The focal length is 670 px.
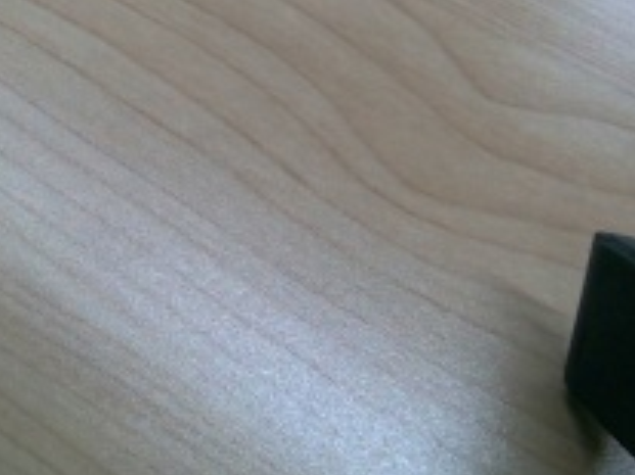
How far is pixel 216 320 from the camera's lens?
10.0cm

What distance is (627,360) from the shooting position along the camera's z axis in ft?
0.273

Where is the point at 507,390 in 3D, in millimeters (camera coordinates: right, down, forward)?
(26, 22, 104)

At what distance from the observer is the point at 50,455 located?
88 millimetres

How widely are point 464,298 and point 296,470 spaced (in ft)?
0.121

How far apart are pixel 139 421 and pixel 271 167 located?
0.047 meters

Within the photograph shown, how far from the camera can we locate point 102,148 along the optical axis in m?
0.109

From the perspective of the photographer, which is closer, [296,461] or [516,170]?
[296,461]

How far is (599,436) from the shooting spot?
0.103 meters

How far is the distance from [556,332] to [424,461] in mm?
29

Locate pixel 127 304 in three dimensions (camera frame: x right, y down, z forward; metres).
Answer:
(-0.029, 0.010, 0.098)

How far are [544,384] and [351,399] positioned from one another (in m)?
0.028

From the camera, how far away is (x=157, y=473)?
8.9 cm

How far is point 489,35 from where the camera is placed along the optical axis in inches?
5.23

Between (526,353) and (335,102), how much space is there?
5.1cm

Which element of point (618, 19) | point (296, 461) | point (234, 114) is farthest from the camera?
point (618, 19)

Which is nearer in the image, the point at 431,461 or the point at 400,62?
the point at 431,461

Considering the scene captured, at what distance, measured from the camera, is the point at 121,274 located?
0.100 metres

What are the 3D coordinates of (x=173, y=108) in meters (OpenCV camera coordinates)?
(-0.025, -0.023, 0.115)

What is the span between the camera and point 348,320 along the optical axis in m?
0.104

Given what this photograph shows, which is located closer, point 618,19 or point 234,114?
point 234,114

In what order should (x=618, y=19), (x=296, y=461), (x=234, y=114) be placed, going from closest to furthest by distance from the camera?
(x=296, y=461) → (x=234, y=114) → (x=618, y=19)

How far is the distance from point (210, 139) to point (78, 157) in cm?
2.3
